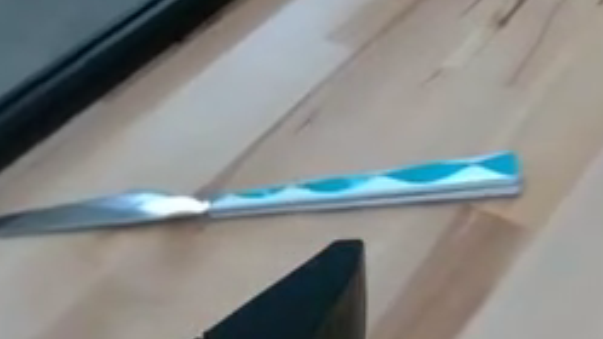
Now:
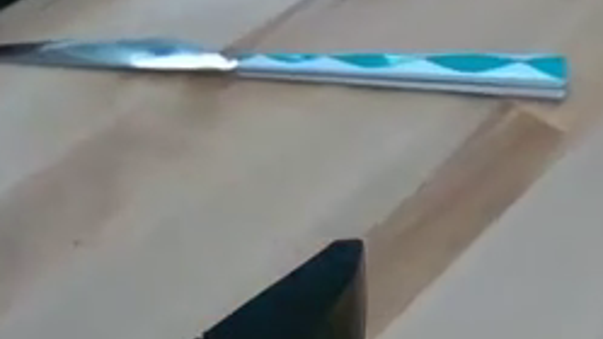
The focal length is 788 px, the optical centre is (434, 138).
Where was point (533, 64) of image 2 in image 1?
[486, 164]
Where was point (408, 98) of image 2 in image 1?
[373, 215]
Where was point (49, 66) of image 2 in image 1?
[33, 234]
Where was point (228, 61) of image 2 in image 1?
[201, 204]
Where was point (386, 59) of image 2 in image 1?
[348, 181]
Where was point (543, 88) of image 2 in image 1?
[498, 186]
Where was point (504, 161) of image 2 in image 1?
[471, 262]
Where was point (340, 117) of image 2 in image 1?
[311, 243]
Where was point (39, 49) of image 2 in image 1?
[23, 218]
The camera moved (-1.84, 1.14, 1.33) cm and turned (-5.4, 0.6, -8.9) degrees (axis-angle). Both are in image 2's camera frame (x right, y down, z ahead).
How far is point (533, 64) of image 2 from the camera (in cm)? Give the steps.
Match in image 1: (486, 164)
Lens distortion: small
Without the rotation = (486, 164) rotated by (5.4, -0.6, 8.9) degrees = (479, 97)
Disparity in x = 479 - 533 = -54 px
Pixels from centre = 479 - 434 = 45 px
Depth = (focal length * move right - pixels from centre * move ahead) / disparity = (788 * (-1.84) - 45 * 1.33) / (-54) = (-1449.92 - 59.85) / (-54) = -1509.77 / (-54) = 28.0 cm
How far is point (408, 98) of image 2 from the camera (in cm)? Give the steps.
Match in image 1: (373, 215)
Lens distortion: small
Without the rotation = (373, 215) rotated by (5.4, -0.6, 8.9) degrees = (360, 130)
Disparity in x = 360 - 408 = -48 px
Pixels from centre = 360 - 434 = -74 px
Depth = (focal length * move right - pixels from centre * move ahead) / disparity = (788 * (-1.84) - (-74) * 1.33) / (-48) = (-1449.92 - (-98.42)) / (-48) = -1351.5 / (-48) = 28.2 cm
